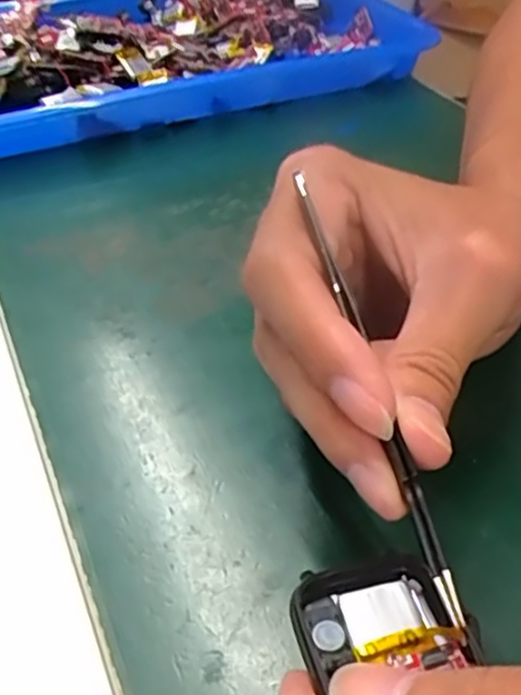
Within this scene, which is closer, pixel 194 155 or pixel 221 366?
pixel 221 366

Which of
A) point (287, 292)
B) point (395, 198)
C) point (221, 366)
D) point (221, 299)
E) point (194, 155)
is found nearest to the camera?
point (287, 292)

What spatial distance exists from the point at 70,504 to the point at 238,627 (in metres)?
0.073

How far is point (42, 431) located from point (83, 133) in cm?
24.3

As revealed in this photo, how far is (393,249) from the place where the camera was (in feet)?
0.657

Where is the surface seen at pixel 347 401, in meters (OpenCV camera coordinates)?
(0.020, 0.012, 0.161)

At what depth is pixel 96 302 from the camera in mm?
318

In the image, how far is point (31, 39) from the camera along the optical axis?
1.766 feet

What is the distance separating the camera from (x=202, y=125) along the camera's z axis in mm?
466

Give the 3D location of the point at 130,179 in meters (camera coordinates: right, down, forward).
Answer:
(-0.071, -0.092, 0.414)

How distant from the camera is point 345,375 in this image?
6.29 inches

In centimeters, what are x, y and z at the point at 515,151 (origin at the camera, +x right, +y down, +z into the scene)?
(9.6, -7.4, 26.4)

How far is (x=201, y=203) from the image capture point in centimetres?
38.0

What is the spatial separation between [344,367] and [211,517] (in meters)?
0.086

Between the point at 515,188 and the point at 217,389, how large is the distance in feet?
0.420

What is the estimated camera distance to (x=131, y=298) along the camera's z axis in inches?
12.61

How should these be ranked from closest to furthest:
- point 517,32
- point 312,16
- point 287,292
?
point 287,292 < point 517,32 < point 312,16

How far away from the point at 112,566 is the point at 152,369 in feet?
0.299

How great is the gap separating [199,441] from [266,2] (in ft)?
1.446

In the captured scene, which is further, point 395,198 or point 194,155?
point 194,155

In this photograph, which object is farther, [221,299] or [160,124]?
[160,124]

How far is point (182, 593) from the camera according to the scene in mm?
200

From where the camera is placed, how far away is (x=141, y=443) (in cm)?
25.0
